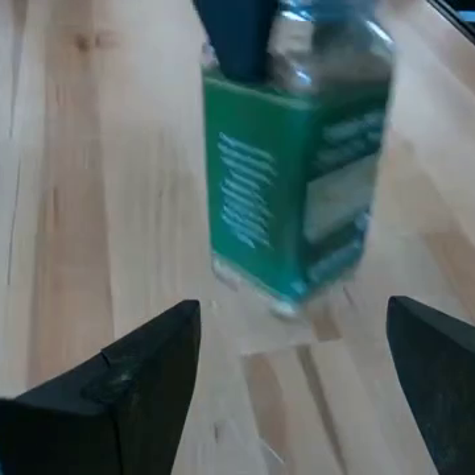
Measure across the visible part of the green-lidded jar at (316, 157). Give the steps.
Physical size ~ 4.9 cm
Opposite edges: (207, 157), (378, 157)
Size in the image = 378 - 207 = 171 px
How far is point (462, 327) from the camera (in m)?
0.083
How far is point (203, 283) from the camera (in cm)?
18.0
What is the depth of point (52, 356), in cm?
15.1
